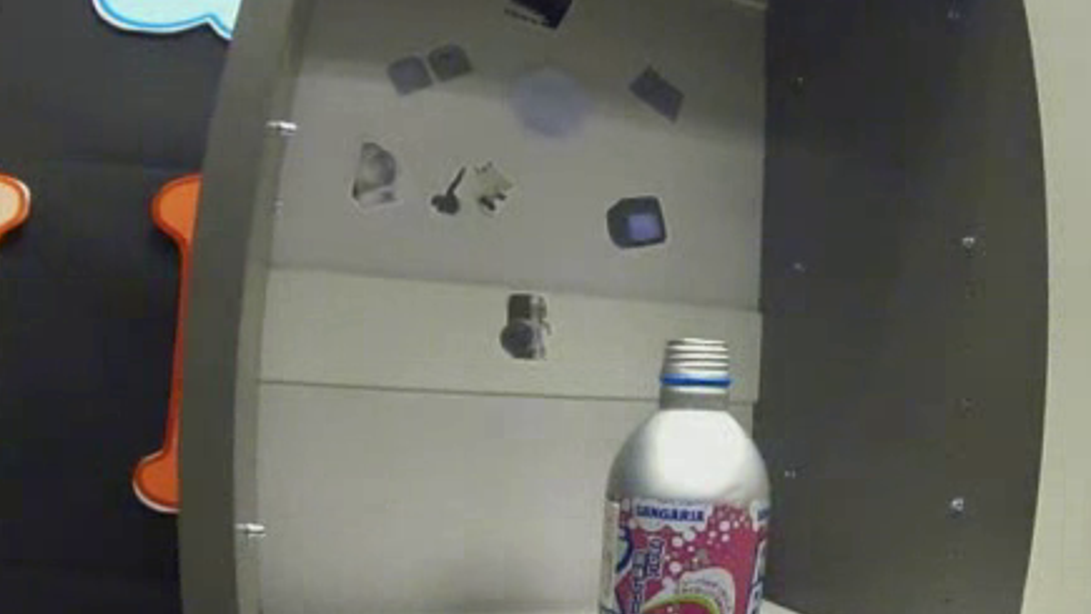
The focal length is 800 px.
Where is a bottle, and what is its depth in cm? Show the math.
Pixel: (685, 492)
Opposite edges: (603, 555), (764, 565)
Size in pixels = √((764 - 603)² + (565 - 555)²) = 161 px
Actual size ≈ 6.0 cm
Distance from the camera = focal length · actual size / size in pixels = 800 · 6.0 / 161 = 29.8 cm
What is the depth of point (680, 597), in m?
0.280
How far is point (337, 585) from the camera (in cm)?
47.2
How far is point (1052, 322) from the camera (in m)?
0.348
